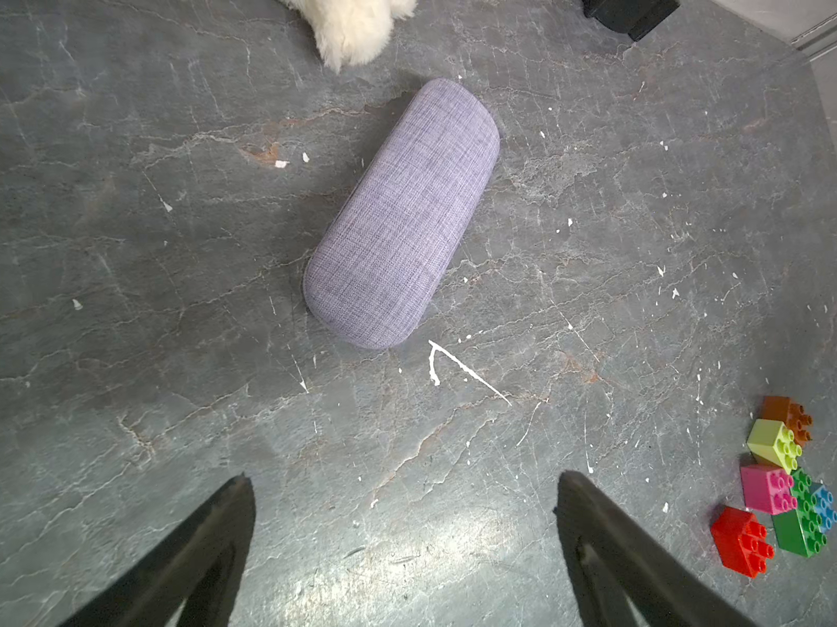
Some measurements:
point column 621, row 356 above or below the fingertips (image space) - above
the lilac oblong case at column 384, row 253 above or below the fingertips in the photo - above
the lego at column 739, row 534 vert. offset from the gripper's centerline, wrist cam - 18.9 cm down
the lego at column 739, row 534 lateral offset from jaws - 26.1 cm to the right
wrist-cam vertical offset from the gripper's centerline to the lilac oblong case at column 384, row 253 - 3.1 cm up
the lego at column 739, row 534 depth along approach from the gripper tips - 10.4 cm
